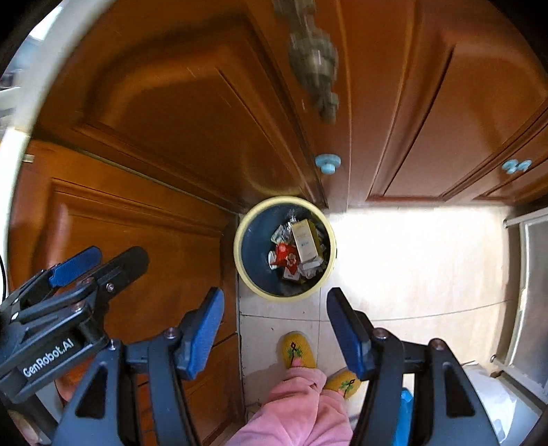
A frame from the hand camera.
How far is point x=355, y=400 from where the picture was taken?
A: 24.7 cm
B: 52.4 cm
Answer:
B
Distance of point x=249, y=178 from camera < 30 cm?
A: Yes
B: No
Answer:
B
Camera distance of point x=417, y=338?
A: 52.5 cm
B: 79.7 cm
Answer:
A
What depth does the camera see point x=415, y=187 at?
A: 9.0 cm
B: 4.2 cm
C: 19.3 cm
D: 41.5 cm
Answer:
D
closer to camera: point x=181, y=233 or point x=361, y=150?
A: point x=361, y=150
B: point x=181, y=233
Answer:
A
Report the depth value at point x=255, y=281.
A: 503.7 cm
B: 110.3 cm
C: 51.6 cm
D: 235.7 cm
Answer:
C
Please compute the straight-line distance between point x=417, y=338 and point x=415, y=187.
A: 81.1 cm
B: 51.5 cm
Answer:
B
